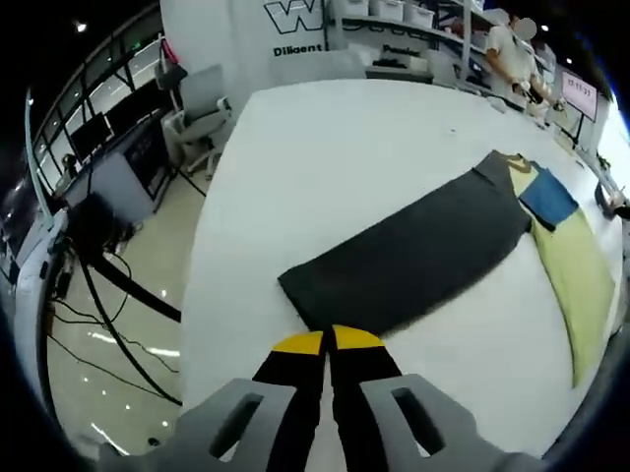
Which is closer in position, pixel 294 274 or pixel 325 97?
pixel 294 274

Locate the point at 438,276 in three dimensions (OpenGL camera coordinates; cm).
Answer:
(10.2, -3.5, -15.8)

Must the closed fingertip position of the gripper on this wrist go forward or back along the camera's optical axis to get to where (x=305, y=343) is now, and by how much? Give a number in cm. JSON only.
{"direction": "back", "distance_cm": 3.5}

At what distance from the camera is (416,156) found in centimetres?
28.2

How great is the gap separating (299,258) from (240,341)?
0.091m

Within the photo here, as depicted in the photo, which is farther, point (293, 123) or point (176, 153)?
point (176, 153)

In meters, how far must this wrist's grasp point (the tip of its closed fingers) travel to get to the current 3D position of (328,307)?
0.030

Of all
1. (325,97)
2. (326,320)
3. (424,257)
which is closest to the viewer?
(326,320)

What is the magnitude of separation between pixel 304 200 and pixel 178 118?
2013 mm

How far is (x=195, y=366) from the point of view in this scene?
12.8cm

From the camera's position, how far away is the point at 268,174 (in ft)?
0.909

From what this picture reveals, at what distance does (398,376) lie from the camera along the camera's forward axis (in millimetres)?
61

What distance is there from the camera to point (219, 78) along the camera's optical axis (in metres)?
1.304

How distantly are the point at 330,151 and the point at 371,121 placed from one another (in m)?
0.159

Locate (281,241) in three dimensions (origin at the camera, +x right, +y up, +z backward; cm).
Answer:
(-3.8, -0.5, -20.3)

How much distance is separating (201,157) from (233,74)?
3.274ft

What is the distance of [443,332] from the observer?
0.133 metres

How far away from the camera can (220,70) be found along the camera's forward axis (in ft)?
4.107

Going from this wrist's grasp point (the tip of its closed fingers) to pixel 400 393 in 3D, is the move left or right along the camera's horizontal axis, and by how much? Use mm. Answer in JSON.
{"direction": "right", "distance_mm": 30}

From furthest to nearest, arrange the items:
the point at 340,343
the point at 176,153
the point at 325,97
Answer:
the point at 176,153
the point at 325,97
the point at 340,343

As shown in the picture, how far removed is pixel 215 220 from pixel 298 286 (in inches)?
5.49

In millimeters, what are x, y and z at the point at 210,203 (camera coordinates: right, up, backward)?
(-148, 45, -253)

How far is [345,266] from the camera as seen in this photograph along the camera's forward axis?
176 millimetres

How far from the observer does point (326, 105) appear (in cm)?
45.7

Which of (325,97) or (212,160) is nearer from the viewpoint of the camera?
(325,97)

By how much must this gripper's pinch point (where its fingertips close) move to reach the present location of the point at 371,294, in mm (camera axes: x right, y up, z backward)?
(43, 5, -30)

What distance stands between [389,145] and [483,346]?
309 mm
